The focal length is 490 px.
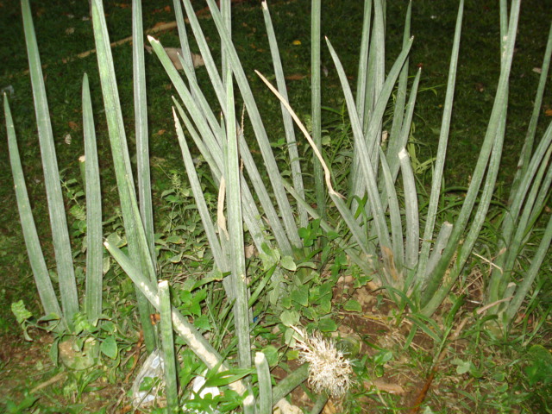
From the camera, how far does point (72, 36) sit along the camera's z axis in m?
3.79

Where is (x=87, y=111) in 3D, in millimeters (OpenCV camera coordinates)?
(-478, -242, 1231)

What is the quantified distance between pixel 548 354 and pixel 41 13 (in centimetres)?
439

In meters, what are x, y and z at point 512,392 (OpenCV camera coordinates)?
(0.73, 0.58, 1.51)

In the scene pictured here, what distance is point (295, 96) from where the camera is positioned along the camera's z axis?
3240 millimetres

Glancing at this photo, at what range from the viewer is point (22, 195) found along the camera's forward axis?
4.52 ft

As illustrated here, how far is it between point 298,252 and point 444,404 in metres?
0.67

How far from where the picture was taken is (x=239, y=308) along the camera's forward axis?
118 centimetres

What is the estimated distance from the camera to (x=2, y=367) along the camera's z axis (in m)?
1.61

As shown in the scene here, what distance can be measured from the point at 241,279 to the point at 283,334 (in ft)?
1.97

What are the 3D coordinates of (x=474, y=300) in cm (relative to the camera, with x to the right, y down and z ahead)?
(73, 34, 178)

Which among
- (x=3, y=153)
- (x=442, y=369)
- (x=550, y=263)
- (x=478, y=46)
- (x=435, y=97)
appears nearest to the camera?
(x=442, y=369)

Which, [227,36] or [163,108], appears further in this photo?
[163,108]

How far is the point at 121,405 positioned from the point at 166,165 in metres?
1.39

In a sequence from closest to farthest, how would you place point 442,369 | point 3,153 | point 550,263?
point 442,369 < point 550,263 < point 3,153

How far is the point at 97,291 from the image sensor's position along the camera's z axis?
1.45m

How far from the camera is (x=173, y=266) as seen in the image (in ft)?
6.26

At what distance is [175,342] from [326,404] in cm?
50

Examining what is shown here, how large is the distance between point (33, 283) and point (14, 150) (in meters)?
0.82

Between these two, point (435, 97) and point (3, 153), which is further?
point (435, 97)

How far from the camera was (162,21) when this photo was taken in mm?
4055

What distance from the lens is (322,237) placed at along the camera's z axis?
1.82 meters
